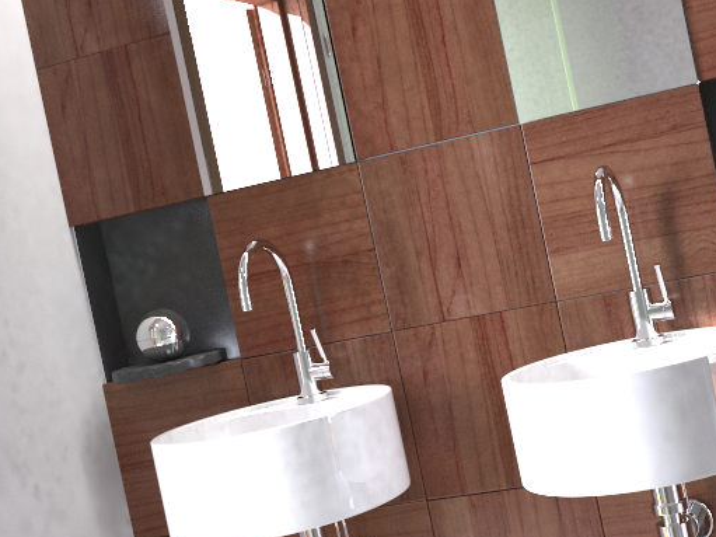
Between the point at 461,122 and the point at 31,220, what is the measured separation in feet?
2.78

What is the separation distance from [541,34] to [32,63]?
103 centimetres

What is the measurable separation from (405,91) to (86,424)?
35.3 inches

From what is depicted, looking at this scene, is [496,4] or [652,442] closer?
[652,442]

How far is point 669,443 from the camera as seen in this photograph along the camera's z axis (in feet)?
5.60

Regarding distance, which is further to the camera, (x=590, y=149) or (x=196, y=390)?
(x=196, y=390)

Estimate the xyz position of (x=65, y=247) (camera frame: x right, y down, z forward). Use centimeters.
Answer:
(-57, -4, 251)

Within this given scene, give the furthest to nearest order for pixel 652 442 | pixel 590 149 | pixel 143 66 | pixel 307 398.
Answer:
pixel 143 66
pixel 307 398
pixel 590 149
pixel 652 442

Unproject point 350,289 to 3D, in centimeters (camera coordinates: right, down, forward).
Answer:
(-1, 4, 231)

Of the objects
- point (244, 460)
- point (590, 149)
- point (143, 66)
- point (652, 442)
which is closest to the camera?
point (652, 442)

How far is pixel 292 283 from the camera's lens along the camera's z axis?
7.53ft

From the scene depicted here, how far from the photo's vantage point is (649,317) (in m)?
2.04

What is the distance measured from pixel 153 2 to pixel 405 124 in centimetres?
56

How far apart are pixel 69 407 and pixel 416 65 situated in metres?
0.93

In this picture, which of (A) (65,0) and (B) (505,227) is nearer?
(B) (505,227)

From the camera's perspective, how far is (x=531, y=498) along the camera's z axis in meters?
2.21

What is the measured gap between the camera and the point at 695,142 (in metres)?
2.05

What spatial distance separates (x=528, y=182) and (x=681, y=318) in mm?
355

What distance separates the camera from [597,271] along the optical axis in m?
2.13

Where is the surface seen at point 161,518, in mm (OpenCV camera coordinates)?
(-383, 491, 2508)

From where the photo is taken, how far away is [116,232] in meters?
2.62

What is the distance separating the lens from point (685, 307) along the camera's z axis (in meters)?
2.08

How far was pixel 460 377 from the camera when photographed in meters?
2.24
